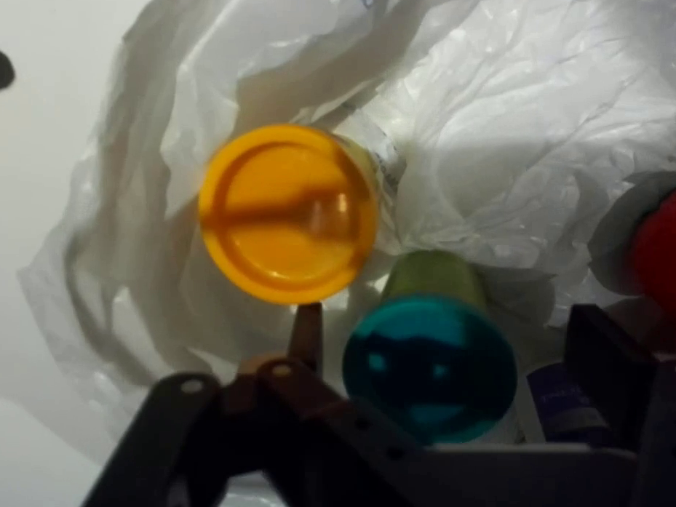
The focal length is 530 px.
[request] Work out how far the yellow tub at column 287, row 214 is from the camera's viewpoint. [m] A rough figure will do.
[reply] 0.15 m
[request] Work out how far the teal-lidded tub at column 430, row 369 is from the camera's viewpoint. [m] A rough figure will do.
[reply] 0.15 m
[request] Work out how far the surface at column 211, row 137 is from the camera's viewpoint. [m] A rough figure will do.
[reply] 0.14 m
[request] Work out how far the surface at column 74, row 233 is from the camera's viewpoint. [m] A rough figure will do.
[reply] 0.12 m
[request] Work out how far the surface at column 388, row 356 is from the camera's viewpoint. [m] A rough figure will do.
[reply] 0.15 m
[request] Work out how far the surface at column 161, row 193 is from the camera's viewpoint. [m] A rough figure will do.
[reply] 0.14 m
